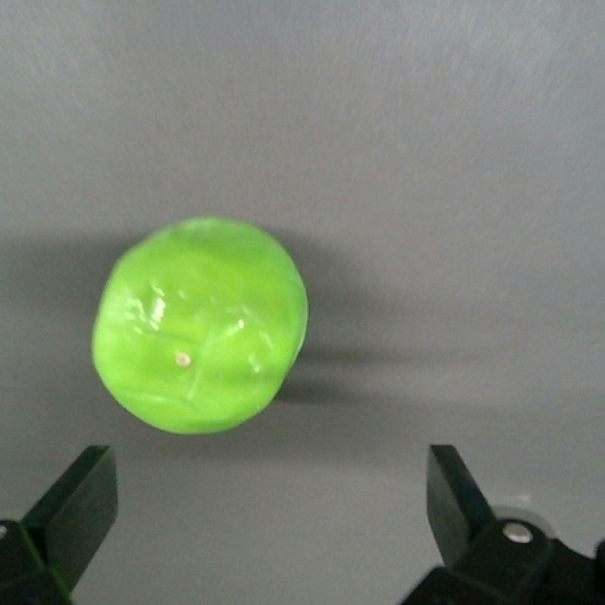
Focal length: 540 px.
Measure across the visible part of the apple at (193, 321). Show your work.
Real size ≈ 6.7 cm
Endpoints: (109, 279), (290, 370)
Size in the image = √((290 - 109)² + (370 - 279)²) = 203 px
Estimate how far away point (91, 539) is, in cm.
13.5
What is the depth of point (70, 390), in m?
0.248
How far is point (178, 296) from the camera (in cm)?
16.0
